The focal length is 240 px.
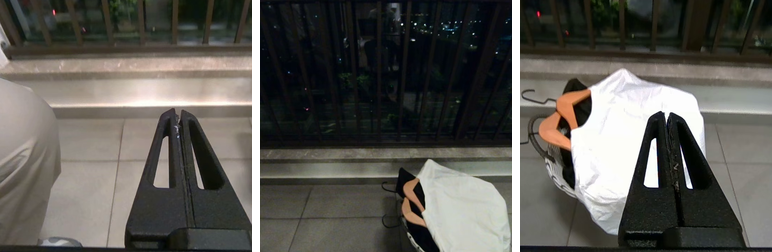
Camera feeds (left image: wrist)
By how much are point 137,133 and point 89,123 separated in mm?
232

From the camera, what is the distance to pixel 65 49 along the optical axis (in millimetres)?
976

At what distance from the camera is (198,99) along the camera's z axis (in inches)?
39.67

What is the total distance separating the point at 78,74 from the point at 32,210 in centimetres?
66.7

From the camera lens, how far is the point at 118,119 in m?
1.116

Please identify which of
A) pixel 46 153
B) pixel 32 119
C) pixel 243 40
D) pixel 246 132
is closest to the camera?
pixel 32 119

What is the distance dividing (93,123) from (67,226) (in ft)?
1.526

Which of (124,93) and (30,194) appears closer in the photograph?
(30,194)

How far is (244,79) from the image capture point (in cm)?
91.5

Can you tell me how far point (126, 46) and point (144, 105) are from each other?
259 millimetres

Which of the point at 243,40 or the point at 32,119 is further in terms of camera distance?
the point at 243,40

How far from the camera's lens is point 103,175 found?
92.8 cm

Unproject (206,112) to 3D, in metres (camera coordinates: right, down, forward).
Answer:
(0.365, -0.063, 1.033)

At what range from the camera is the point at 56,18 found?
951mm

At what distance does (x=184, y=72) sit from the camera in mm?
892

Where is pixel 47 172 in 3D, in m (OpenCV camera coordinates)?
(-0.113, 0.069, 0.365)

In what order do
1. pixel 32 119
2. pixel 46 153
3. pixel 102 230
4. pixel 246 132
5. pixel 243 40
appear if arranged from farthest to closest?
pixel 246 132
pixel 243 40
pixel 102 230
pixel 46 153
pixel 32 119

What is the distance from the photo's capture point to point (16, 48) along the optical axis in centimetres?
100.6

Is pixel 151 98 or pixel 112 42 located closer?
pixel 112 42

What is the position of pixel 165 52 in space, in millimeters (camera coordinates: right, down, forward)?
(160, -293, 936)

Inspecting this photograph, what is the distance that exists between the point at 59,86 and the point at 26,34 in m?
0.247

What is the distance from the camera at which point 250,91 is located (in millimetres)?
950

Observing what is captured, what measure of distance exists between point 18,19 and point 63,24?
18.5 centimetres
